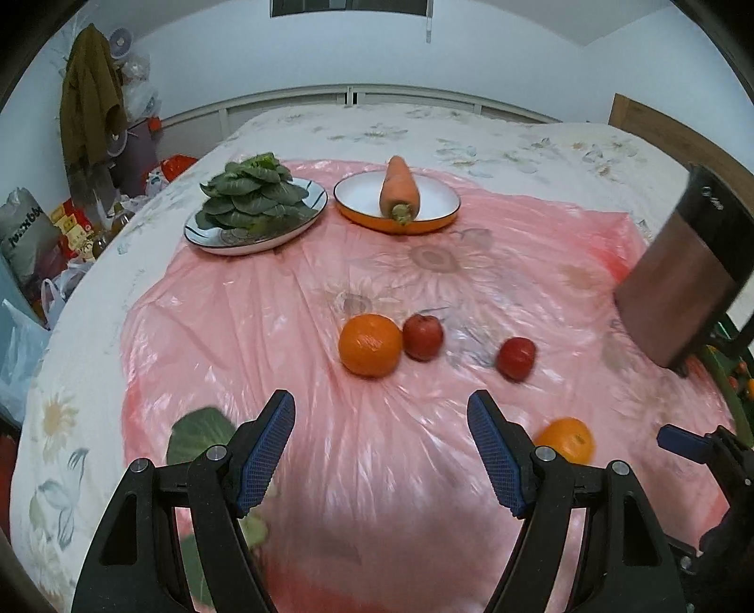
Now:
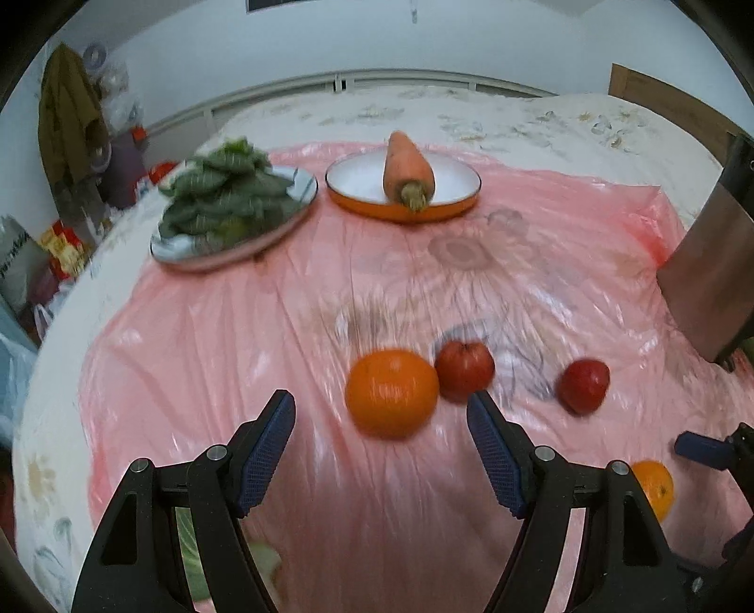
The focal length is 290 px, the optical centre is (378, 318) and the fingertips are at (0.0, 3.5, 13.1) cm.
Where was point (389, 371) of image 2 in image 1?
[369, 327]
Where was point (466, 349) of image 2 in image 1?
[424, 320]
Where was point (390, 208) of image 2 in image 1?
[383, 221]
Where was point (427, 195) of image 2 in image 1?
[413, 213]
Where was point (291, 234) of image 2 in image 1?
[304, 234]
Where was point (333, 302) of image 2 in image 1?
[334, 286]
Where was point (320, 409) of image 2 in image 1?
[320, 354]
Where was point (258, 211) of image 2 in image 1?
[279, 213]
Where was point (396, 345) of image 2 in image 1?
[376, 313]
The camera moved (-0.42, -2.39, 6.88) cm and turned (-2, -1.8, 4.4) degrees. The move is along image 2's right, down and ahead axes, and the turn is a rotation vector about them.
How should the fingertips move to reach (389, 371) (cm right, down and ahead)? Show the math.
In image 1: (369, 327)
Lens distortion: small
With the camera's turn undone = (369, 327) rotated by (2, 1.8, -4.4) degrees = (378, 317)
Parallax in y = 317 - 371 = -54 px
Pixels from centre = 317 - 318 = -1 px
Depth = (focal length * move down - pixels from centre * move ahead) / parallax = (290 * (-2.39) - (-1) * 6.88) / (-54) = (-693.1 - (-6.88)) / (-54) = -686.22 / (-54) = 12.7 cm
Right of the camera = (x - centre x) * depth / focal length = (389 - 378) * 12.7 / 290 = 0.5 cm
Down from the camera = (y - centre y) * depth / focal length = (371 - 318) * 12.7 / 290 = 2.3 cm
Offset = (right, down, depth) - fingertips = (0.5, 2.3, 12.7) - (0.0, 3.5, 13.1) = (0.5, -1.2, -0.4) cm
Would the fingertips close on that exact spot? maybe
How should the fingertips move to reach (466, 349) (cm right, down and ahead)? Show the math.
In image 1: (424, 320)
Lens distortion: small
With the camera's turn undone = (424, 320) rotated by (2, 1.8, -4.4) degrees = (433, 306)
Parallax in y = 306 - 349 = -43 px
Pixels from centre = 306 - 318 = -12 px
Depth = (focal length * move down - pixels from centre * move ahead) / parallax = (290 * (-2.39) - (-12) * 6.88) / (-43) = (-693.1 - (-82.56)) / (-43) = -610.54 / (-43) = 14.2 cm
Right of the camera: about 4.5 cm
Down from the camera: about 1.6 cm
Offset = (right, down, depth) - fingertips = (4.5, 1.6, 14.2) - (0.0, 3.5, 13.1) = (4.5, -1.9, 1.1) cm
Would the fingertips close on that exact spot? no
